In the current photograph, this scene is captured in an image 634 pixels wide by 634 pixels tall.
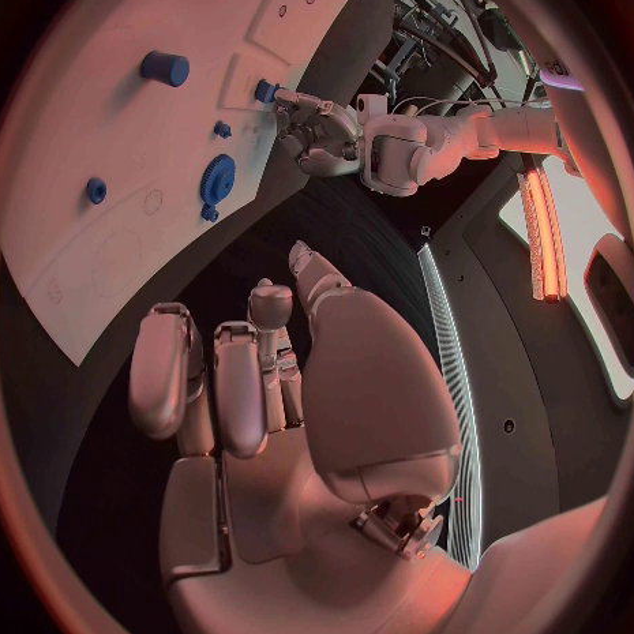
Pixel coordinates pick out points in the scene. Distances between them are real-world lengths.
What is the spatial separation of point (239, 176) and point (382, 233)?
2.15 metres

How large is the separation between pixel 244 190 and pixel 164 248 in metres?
0.18

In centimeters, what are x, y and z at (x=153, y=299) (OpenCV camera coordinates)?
(-24.2, -2.2, 20.8)

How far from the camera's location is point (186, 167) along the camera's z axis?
0.14m

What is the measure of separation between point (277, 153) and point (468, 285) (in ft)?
7.01

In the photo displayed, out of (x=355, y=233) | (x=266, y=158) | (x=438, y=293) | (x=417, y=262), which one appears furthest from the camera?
(x=417, y=262)

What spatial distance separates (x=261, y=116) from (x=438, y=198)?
10.793 feet

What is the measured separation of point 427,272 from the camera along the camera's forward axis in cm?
237.5

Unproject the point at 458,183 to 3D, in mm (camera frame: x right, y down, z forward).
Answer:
(2327, -1757, 2195)

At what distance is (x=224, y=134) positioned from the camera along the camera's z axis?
150 millimetres

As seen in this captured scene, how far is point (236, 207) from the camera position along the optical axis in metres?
0.31

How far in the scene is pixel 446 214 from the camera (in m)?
2.45

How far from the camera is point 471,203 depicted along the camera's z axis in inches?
81.48

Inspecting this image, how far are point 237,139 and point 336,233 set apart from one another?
1.17 meters

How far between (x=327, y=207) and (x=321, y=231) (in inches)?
15.50

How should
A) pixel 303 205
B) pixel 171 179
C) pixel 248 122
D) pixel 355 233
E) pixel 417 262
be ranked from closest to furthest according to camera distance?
pixel 171 179, pixel 248 122, pixel 303 205, pixel 355 233, pixel 417 262

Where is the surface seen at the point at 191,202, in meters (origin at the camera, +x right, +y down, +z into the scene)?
(-0.160, -0.118, 0.186)

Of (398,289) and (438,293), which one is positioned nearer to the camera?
(398,289)

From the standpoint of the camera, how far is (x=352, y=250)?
4.371 ft

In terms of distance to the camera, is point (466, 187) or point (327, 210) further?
point (466, 187)

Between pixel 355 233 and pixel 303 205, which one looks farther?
pixel 355 233

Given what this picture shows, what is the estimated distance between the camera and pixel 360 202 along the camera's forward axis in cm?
219.7

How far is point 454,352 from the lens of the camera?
141.2 cm
